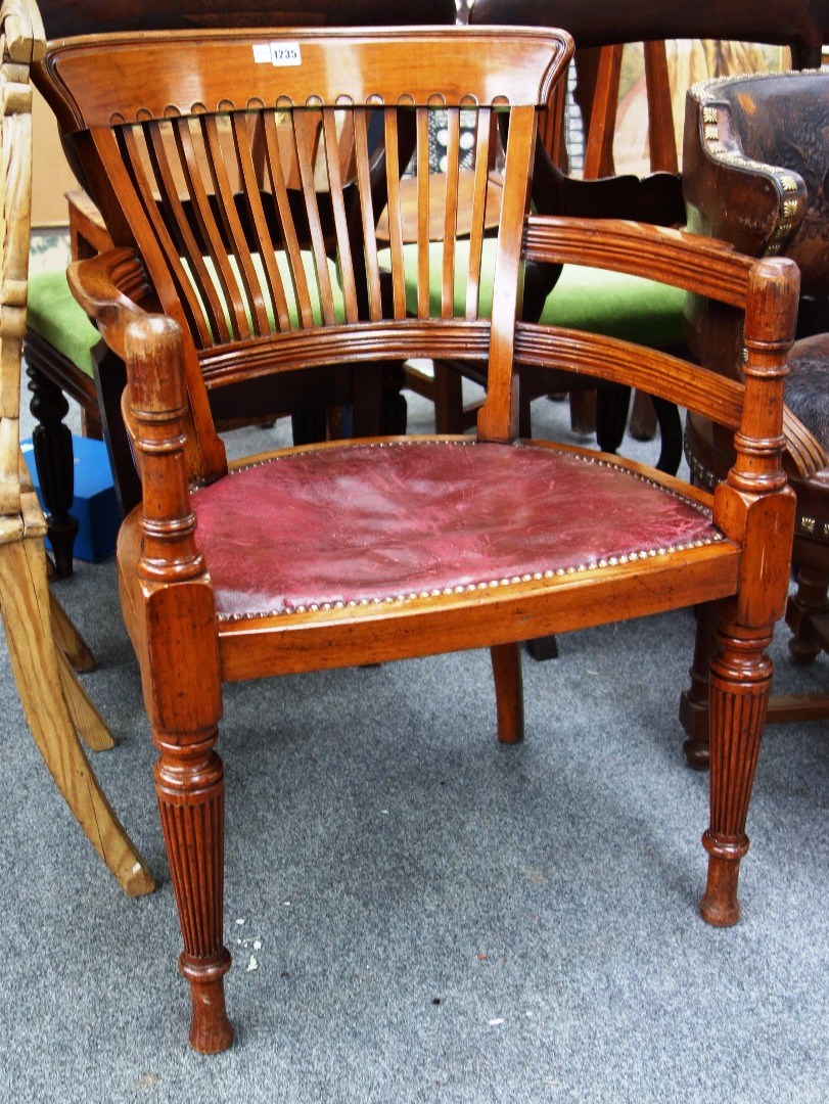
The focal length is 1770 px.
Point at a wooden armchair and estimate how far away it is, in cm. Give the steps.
Location: (396, 499)
Edge pixels: (202, 36), (704, 916)
Size in pixels = √((704 - 202)² + (916 - 36)²) = 1013 px
Real size ≈ 96.8 cm
Depth = focal length × real size / size in pixels = 1770 × 96.8 / 1013 = 169.1 cm
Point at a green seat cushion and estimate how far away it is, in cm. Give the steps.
Location: (84, 334)
Edge pixels: (27, 321), (337, 284)
Size in pixels = √((337 - 27)² + (321 - 284)²) = 312 px
Real size ≈ 38.9 cm
Depth = focal length × real size / size in pixels = 1770 × 38.9 / 312 = 220.7 cm
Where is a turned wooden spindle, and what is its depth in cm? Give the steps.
Location: (180, 671)
Edge pixels: (152, 317), (213, 1051)
Size in pixels = √((213 - 152)² + (1051 - 317)²) = 737 px
Real size ≈ 61.6 cm
Depth = focal length × real size / size in pixels = 1770 × 61.6 / 737 = 147.9 cm
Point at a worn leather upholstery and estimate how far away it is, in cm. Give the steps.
Location: (427, 524)
Edge pixels: (197, 538), (696, 507)
Size in pixels = √((696 - 197)² + (538 - 507)²) = 500 px
Real size ≈ 46.6 cm
Depth = focal length × real size / size in pixels = 1770 × 46.6 / 500 = 165.0 cm
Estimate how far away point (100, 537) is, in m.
2.61
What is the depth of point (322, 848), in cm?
191.1
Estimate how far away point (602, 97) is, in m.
2.45
